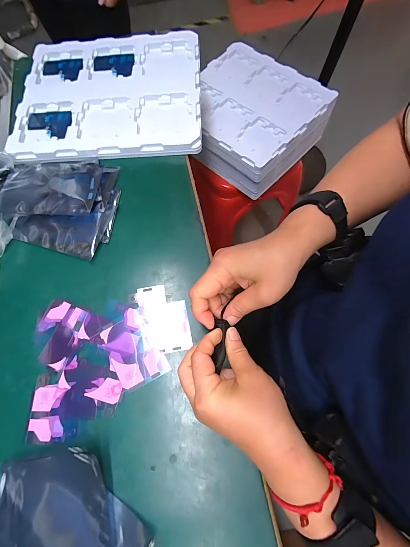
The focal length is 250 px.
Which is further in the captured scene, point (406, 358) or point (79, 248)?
point (79, 248)

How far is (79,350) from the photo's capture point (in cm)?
29.8

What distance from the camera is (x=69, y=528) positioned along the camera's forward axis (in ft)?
0.74

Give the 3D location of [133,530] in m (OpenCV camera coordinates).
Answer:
(-0.071, 0.249, 0.236)

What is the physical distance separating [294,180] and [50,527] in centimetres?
85.3

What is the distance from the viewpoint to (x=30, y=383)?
0.28 meters

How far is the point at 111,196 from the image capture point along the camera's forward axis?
379 mm

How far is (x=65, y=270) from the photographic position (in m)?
0.33

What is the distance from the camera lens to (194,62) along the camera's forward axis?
0.47 meters

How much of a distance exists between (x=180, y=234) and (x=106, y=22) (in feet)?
2.66

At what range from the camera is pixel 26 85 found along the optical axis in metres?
0.45

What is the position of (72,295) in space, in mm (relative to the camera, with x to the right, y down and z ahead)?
(-178, 29, 323)

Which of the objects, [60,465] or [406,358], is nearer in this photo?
[406,358]

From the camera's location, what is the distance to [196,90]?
43.7 cm

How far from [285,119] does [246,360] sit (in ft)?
1.98

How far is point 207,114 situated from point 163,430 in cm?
67.4

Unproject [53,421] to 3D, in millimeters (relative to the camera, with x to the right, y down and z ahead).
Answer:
(-173, 166, 269)

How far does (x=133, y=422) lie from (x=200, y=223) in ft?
0.87

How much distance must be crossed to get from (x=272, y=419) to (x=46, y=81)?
63.8cm

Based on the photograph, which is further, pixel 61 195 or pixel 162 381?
pixel 61 195

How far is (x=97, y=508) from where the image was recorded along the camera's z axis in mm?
237

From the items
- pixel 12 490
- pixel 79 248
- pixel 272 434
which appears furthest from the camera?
pixel 79 248

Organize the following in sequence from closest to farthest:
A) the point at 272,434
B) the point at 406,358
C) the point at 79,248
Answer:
the point at 406,358
the point at 272,434
the point at 79,248
